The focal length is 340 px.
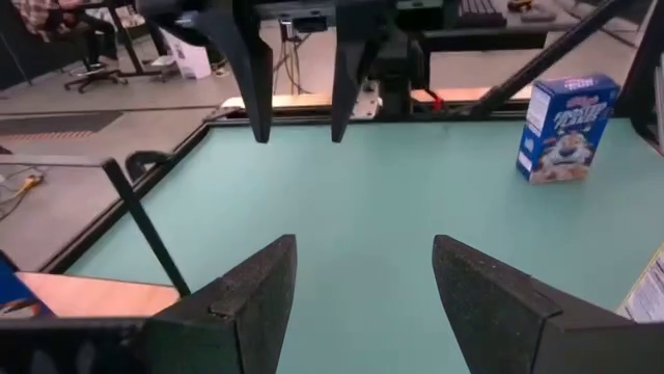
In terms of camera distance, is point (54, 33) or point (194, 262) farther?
point (54, 33)

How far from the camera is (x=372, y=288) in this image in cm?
32.6

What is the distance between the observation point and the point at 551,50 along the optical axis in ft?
1.544

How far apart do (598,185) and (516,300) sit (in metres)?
0.446

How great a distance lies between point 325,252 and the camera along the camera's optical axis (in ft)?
1.214

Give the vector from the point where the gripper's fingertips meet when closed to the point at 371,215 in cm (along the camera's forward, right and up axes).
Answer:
(30.0, 3.5, -1.1)

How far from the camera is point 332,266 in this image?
13.93 inches

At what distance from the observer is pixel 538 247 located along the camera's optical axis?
341mm

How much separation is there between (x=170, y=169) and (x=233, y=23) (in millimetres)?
433

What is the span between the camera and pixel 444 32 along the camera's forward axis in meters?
0.861

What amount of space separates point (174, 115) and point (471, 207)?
10.598 feet

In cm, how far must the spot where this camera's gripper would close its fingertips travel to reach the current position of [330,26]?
15.4

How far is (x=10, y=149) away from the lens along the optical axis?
288.1 centimetres

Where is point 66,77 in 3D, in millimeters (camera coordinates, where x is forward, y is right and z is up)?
(4461, -3597, 1516)

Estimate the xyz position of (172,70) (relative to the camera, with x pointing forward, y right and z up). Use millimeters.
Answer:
(4108, -1995, 1479)

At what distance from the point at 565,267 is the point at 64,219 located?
2440mm

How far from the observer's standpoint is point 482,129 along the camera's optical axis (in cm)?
53.8

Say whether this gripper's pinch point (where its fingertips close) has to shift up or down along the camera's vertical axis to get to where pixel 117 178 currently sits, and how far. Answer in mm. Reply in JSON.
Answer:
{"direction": "up", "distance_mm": 27}

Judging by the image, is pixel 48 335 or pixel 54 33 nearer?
pixel 48 335

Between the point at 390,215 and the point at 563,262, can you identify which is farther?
the point at 390,215

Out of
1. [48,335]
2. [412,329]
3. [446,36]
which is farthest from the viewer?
[446,36]

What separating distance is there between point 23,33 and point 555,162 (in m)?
5.769

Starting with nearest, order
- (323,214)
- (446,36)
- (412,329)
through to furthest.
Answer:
1. (412,329)
2. (323,214)
3. (446,36)

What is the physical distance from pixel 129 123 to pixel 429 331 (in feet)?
11.468

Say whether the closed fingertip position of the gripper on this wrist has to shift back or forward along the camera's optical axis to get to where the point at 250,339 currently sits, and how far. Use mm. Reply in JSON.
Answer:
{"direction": "back", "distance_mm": 43}

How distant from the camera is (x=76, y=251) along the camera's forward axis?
40.6cm

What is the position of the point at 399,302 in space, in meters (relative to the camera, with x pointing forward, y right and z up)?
(0.309, 0.060, -0.103)
